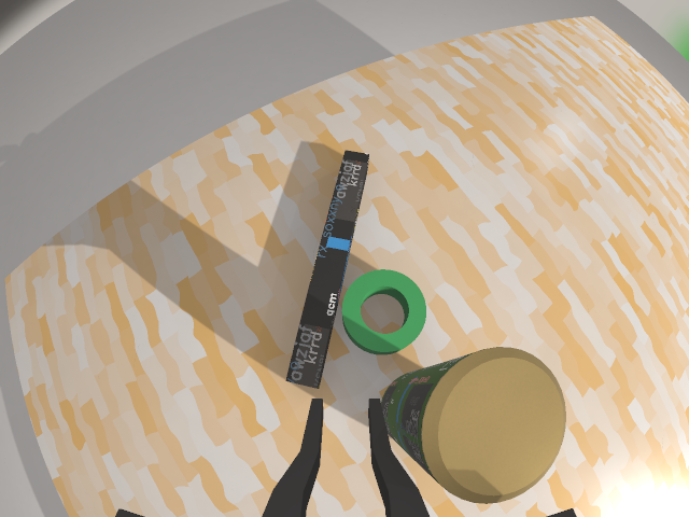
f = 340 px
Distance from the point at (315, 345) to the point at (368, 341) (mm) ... 33 millimetres
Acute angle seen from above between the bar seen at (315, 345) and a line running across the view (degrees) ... 78 deg
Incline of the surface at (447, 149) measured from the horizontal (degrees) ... 0 deg
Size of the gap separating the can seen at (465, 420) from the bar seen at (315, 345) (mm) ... 42 millimetres
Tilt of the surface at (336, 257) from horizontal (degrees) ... 0 deg
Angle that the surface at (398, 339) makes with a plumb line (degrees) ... 90 deg
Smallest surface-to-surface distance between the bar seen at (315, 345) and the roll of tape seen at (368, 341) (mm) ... 4 millimetres
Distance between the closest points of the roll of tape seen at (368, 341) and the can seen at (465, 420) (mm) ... 16 millimetres
